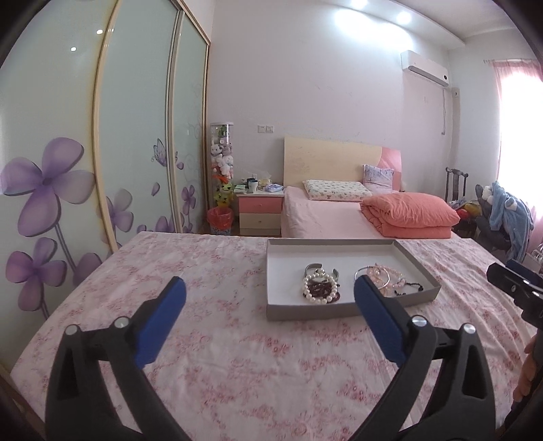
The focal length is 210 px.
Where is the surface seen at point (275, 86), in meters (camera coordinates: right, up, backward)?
(0.050, 1.496, -1.962)

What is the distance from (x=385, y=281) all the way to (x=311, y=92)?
7.444ft

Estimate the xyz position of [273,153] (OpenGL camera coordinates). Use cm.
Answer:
(2.4, 75.3, -224.2)

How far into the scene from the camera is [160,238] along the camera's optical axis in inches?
20.32

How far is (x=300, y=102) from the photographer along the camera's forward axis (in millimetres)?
2033

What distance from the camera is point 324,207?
5.634ft

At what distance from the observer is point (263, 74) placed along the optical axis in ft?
6.26

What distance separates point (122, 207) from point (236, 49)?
2136 mm

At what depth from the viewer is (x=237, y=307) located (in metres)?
0.31

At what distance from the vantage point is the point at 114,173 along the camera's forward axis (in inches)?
31.75

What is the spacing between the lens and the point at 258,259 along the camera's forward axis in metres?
0.45

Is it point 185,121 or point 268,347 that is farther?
point 185,121

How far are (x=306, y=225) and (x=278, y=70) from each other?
179.0 centimetres

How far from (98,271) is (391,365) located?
57.5 centimetres

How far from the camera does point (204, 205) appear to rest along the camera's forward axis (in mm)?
2301

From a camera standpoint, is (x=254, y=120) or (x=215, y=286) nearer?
(x=215, y=286)

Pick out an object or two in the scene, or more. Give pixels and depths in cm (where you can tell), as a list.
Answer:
- shallow grey tray (282, 258): 44.8 cm
- silver cuff (314, 268): 41.0 cm
- red bin (221, 221): 200.6 cm
- orange folded quilt (411, 212): 115.2 cm
- pink nightstand (261, 212): 210.0 cm
- white pearl bracelet (314, 290)

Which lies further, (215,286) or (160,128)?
(160,128)
